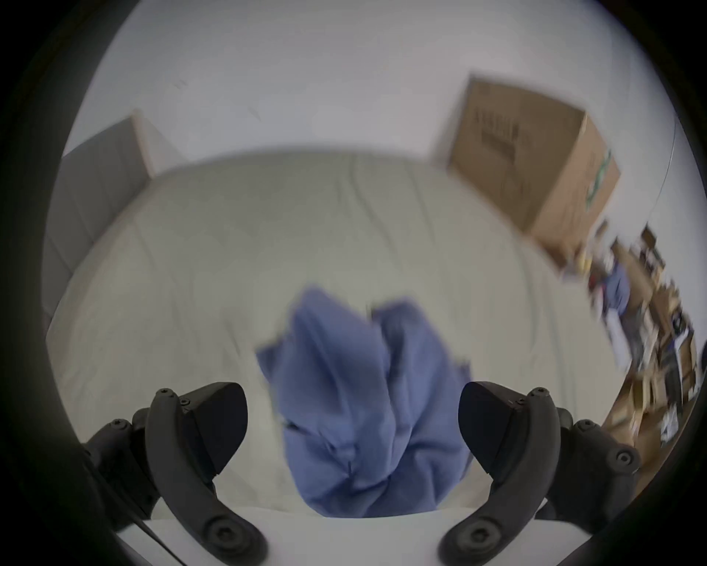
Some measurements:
[request] What's the length of the vector from the surface at (242, 271) to the surface at (275, 205)? [centimetres]
[reply] I'd say 21.6 centimetres.
[request] i need the depth for the surface at (275, 205)
[centimetres]
[reply] Maybe 45.5 centimetres.
[request] Need depth of the surface at (382, 197) from the camera. [centimetres]
[reply] The surface at (382, 197) sits about 54.0 centimetres away.
